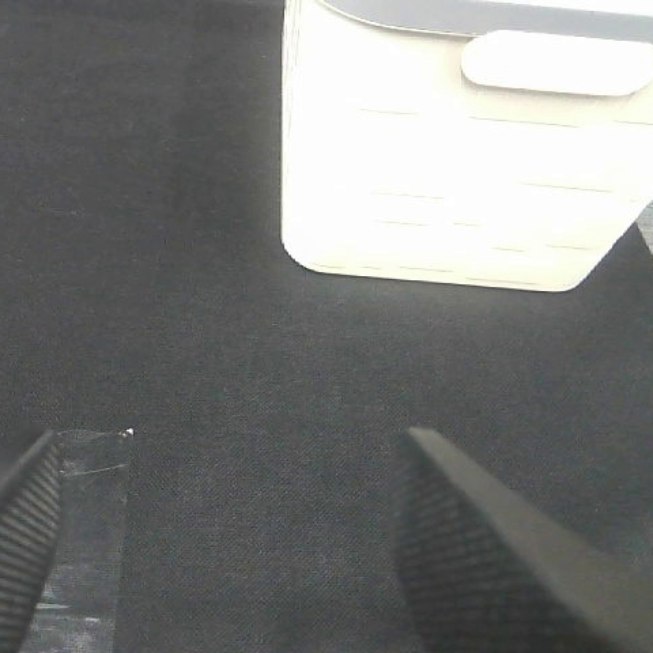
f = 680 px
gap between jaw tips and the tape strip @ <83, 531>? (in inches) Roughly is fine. 11
